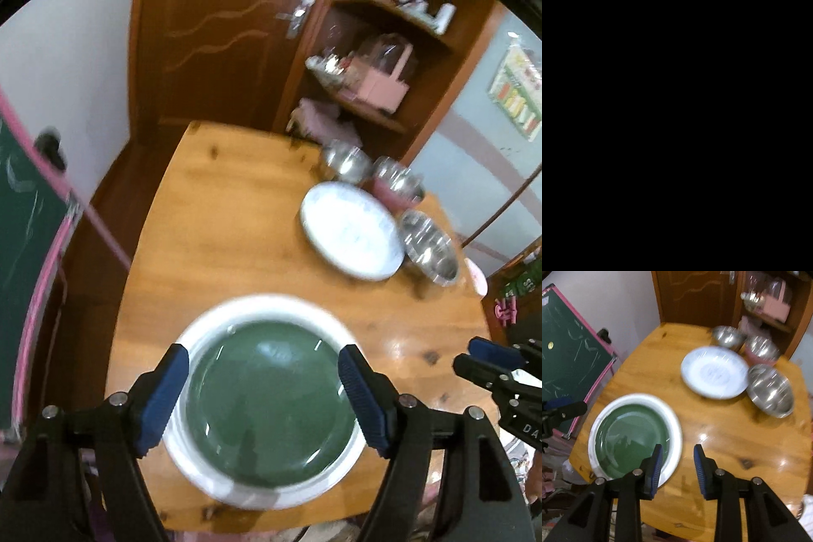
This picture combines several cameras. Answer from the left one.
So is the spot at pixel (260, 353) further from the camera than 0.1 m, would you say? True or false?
true
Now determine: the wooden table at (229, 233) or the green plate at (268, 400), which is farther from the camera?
the wooden table
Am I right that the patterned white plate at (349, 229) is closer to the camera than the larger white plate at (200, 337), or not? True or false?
false
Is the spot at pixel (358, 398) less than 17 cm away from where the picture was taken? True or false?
true
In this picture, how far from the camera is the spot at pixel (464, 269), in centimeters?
47.1 cm
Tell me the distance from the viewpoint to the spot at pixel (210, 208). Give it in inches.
13.9 in
